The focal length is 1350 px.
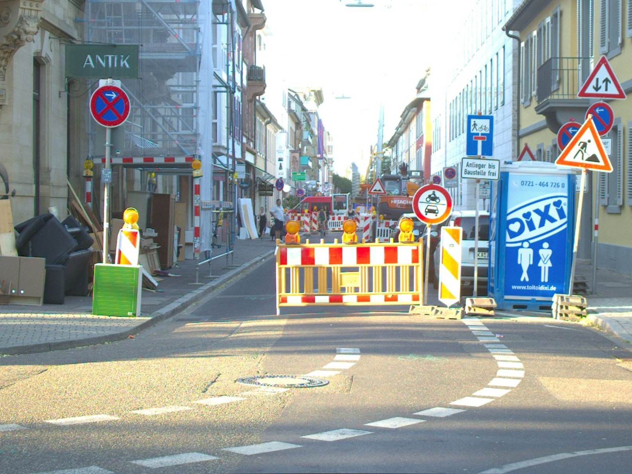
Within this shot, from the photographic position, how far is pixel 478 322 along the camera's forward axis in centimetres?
1923

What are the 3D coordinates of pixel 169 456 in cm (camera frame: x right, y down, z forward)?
(-89, 132, 822)

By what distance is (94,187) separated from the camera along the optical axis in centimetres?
2675

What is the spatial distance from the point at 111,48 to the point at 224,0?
2645 mm

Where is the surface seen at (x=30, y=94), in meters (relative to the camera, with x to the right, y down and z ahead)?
(-4.41, -2.18, 20.94)

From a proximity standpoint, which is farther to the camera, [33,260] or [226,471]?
[33,260]

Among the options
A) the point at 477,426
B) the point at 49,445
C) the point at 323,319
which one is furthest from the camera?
the point at 323,319

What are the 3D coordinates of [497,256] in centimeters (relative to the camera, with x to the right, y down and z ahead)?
(311, 33, 2312)

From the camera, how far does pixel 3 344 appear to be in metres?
14.7

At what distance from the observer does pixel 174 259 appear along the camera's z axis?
3137cm

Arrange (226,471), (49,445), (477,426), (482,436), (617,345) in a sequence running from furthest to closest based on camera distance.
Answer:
(617,345), (477,426), (482,436), (49,445), (226,471)

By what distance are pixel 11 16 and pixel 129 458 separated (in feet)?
42.7

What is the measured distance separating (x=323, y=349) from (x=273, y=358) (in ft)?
3.50

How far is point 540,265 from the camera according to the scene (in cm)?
2062

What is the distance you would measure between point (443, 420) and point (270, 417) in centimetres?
129

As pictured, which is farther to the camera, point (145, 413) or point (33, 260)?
point (33, 260)

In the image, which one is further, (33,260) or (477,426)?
(33,260)

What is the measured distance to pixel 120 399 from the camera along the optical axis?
35.8 ft

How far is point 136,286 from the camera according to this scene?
18431 mm

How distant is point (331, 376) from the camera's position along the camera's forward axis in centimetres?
1256

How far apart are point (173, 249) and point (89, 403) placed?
2089 centimetres

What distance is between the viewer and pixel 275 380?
12.2 meters

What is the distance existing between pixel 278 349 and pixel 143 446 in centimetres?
648
